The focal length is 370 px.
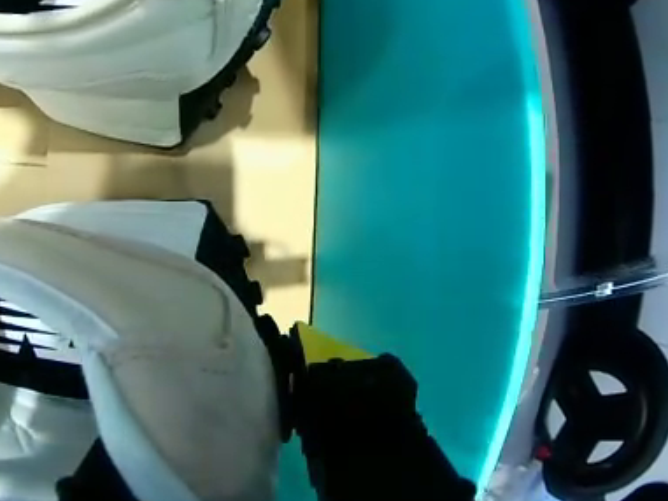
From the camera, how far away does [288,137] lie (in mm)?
193

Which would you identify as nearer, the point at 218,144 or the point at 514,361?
the point at 514,361

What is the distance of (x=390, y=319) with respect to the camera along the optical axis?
142 mm

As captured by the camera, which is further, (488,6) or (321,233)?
(321,233)

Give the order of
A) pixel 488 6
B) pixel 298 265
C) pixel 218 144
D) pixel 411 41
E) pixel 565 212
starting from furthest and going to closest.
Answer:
pixel 565 212 → pixel 298 265 → pixel 218 144 → pixel 411 41 → pixel 488 6

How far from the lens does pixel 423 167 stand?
123 mm

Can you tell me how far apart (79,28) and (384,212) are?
0.12 metres

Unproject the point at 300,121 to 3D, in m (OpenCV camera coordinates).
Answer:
(-0.018, -0.071, 0.195)

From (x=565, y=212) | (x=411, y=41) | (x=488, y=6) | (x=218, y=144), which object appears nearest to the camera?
(x=488, y=6)

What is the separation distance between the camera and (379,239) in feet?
0.49

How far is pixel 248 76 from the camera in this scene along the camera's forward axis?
17.8cm

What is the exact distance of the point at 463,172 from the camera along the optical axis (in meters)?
0.11

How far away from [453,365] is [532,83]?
0.278 feet

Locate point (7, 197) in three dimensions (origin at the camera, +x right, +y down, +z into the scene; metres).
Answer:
(-0.161, -0.020, 0.131)

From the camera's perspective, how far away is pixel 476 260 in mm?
103

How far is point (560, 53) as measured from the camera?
1.42m

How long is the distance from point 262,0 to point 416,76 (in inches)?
2.39

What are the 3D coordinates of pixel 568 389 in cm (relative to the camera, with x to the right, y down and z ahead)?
(144.0, 89.7, 181.6)

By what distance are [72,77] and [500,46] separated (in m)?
0.13

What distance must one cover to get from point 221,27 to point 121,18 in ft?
0.10

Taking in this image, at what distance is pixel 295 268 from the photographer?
0.670ft

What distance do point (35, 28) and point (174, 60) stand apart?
0.04 meters

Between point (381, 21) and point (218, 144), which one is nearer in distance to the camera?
point (381, 21)
